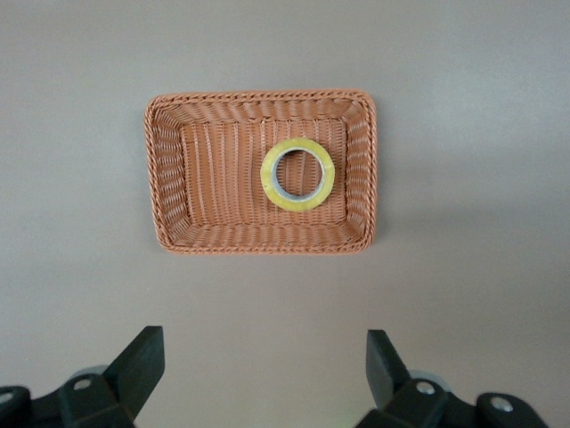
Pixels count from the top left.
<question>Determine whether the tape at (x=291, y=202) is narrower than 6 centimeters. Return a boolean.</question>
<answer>false</answer>
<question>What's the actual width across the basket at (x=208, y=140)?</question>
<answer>24.1 centimeters</answer>
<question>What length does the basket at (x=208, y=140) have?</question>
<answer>34.3 centimeters</answer>
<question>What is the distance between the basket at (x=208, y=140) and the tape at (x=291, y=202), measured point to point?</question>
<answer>17.6 centimeters</answer>
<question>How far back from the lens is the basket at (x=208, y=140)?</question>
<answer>57.1 centimeters</answer>
